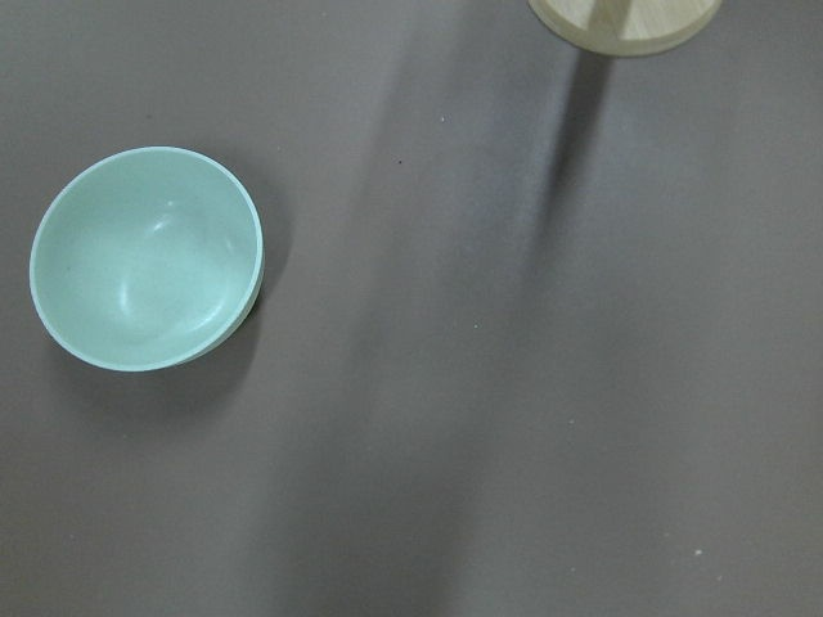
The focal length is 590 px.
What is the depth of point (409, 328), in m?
0.383
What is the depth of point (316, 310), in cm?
38.8
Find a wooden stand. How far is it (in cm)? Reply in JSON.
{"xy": [626, 19], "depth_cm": 41.6}
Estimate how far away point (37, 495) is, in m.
0.367
